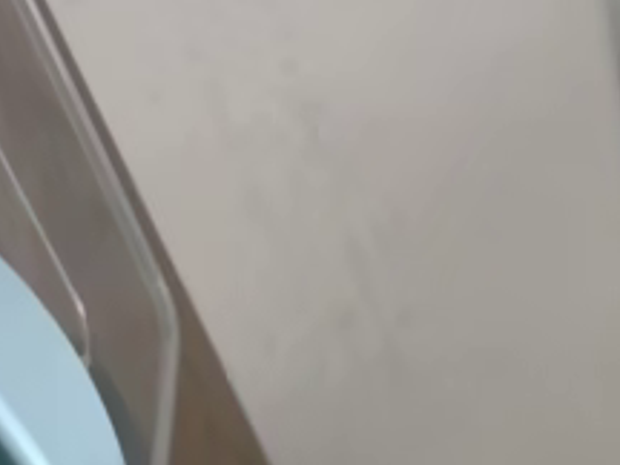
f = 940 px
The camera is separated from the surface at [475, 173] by 73.1 centimeters.
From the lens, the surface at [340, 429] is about 86.2 centimeters away.
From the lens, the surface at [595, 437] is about 88.9 centimeters away.
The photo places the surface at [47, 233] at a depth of 32.9 centimeters.
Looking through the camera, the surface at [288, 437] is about 86.4 centimeters away.
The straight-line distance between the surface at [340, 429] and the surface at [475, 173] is 27.5 centimeters.
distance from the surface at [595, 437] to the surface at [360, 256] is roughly 29.9 centimeters
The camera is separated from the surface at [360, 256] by 76.2 centimeters.
